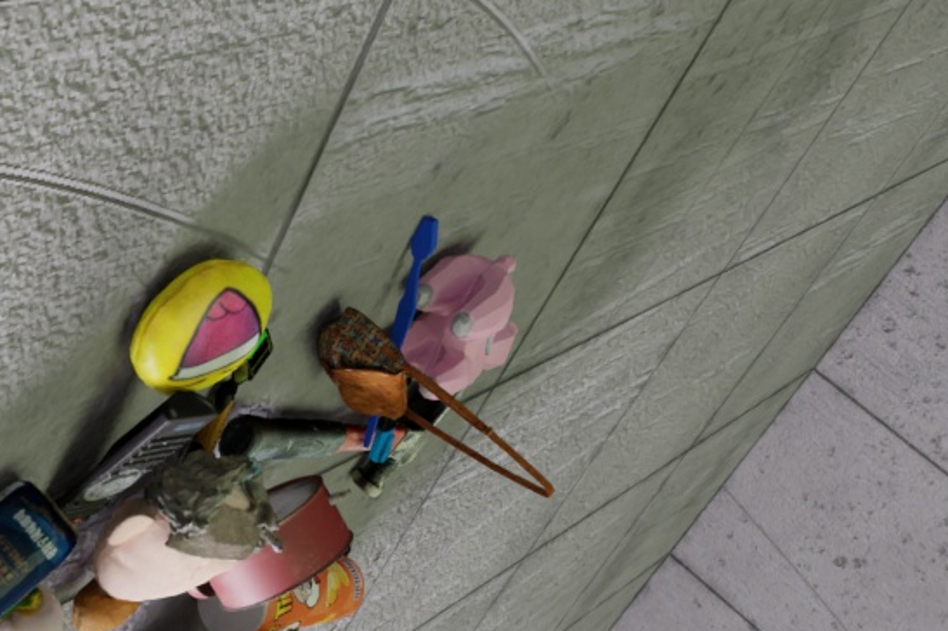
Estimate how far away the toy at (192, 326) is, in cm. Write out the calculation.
Opposite edges: (130, 339), (267, 338)
Actual span parallel to the image plane ≈ 8.0 cm
Span in the image = √((267 - 130)² + (339 - 338)²) = 137 px
Focal length ≈ 1590 px
Depth = focal length × actual span / span in the image = 1590 × 8.0 / 137 = 92.8 cm
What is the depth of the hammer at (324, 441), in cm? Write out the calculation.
Opposite edges: (200, 433), (409, 461)
Actual span parallel to the image plane ≈ 16.3 cm
Span in the image = √((409 - 200)² + (461 - 433)²) = 211 px
Depth = focal length × actual span / span in the image = 1590 × 16.3 / 211 = 122.8 cm
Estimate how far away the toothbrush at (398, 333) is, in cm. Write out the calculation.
Opposite edges: (429, 216), (375, 464)
Actual span parallel to the image plane ≈ 18.5 cm
Span in the image = √((429 - 375)² + (464 - 216)²) = 254 px
Depth = focal length × actual span / span in the image = 1590 × 18.5 / 254 = 115.8 cm
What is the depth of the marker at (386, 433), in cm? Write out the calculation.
Opposite edges: (399, 373), (375, 462)
Actual span parallel to the image plane ≈ 7.0 cm
Span in the image = √((399 - 375)² + (462 - 373)²) = 92 px
Depth = focal length × actual span / span in the image = 1590 × 7.0 / 92 = 121.0 cm
